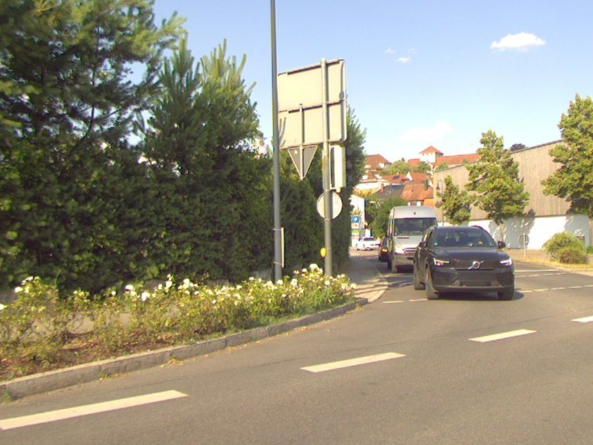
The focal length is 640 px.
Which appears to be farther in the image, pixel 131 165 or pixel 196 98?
pixel 196 98

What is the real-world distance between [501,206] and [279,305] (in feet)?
143

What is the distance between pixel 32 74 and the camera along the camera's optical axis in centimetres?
1035

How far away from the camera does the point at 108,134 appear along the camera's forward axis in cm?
1102

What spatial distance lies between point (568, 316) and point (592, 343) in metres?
2.71

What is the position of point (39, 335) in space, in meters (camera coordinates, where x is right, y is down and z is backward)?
(-2.81, 1.19, -7.03)

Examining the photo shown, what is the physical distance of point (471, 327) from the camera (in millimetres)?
9903

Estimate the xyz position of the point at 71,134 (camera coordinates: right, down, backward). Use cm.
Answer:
(-346, -129, -988)

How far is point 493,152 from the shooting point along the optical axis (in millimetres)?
51298

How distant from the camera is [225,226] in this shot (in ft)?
45.3

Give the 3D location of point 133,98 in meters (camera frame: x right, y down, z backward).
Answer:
(-2.79, -2.04, -11.04)

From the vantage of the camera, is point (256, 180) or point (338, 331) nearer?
point (338, 331)

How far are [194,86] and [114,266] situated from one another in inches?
156

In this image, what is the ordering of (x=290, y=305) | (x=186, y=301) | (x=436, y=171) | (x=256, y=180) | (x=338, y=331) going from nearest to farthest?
(x=186, y=301)
(x=338, y=331)
(x=290, y=305)
(x=256, y=180)
(x=436, y=171)

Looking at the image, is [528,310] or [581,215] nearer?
[528,310]

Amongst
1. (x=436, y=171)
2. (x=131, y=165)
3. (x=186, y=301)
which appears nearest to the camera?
(x=186, y=301)

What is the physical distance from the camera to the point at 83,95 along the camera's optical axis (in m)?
10.1

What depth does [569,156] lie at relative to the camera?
133ft

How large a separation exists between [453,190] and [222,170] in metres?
51.2

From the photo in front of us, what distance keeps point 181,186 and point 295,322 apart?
14.7 ft

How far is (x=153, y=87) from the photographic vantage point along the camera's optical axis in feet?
36.7

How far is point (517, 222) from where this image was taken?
55427mm

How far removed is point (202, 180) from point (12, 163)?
4.76 m
